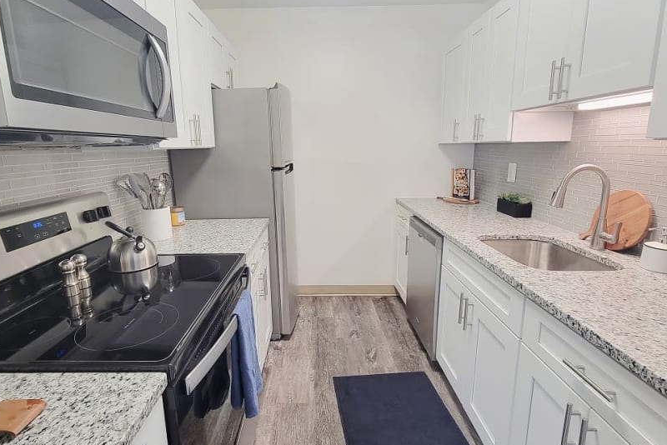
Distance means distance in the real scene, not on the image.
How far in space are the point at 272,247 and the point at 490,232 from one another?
132 cm

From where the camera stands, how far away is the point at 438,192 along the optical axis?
315 centimetres

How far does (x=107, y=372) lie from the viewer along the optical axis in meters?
0.72

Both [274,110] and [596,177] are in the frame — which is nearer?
[596,177]

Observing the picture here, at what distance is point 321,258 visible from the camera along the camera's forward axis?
322 cm

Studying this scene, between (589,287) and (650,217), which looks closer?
(589,287)

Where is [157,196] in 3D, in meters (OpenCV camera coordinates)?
(-0.90, -0.14, 1.69)

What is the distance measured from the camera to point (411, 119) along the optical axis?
3.02 meters

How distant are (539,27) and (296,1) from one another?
1.83 m

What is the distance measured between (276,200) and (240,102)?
0.67 metres

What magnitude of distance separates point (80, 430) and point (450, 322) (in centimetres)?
177

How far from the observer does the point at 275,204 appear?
88.8 inches

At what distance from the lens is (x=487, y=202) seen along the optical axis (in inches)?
112

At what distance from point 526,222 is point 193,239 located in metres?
1.94

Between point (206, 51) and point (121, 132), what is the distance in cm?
135

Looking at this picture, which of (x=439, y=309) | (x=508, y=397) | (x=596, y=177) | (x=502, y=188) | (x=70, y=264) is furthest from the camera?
(x=502, y=188)

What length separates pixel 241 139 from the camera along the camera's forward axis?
2.16m

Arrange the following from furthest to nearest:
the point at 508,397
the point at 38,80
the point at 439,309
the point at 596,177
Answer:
the point at 439,309 > the point at 596,177 > the point at 508,397 > the point at 38,80

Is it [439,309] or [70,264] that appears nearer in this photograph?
[70,264]

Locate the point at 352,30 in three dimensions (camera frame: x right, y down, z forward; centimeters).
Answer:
(15, -163, 284)

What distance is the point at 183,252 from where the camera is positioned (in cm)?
154

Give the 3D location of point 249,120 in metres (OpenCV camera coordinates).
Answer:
(-0.54, -0.66, 2.14)

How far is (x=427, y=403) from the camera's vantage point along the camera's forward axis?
1954 millimetres
